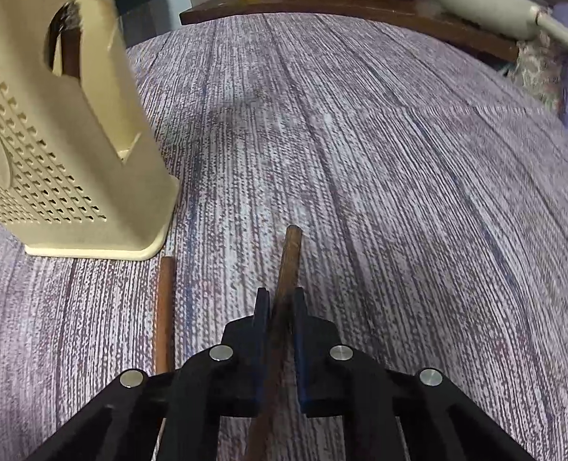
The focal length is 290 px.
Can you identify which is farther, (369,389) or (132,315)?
(132,315)

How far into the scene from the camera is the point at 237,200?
0.551 feet

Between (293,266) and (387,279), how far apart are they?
4.6cm

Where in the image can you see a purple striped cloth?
(421,182)

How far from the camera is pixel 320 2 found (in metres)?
0.459

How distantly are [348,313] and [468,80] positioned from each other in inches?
11.60

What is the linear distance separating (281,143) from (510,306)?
0.174 meters

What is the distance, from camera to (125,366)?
4.58 inches

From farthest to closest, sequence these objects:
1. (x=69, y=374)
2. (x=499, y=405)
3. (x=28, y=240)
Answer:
(x=28, y=240), (x=69, y=374), (x=499, y=405)

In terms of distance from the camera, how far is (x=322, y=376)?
0.073 m

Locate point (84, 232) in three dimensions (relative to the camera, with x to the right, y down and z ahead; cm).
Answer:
(-10.9, 0.2, 13.2)

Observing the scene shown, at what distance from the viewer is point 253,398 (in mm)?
66

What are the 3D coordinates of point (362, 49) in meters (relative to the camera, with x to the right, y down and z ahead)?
(0.094, -0.212, 0.287)

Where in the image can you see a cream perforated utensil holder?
(22, 140)

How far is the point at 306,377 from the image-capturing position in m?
0.072

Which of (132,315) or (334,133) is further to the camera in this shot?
(334,133)

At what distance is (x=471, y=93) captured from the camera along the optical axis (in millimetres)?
228

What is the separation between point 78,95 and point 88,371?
0.131 meters

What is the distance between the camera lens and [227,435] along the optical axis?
0.098 metres
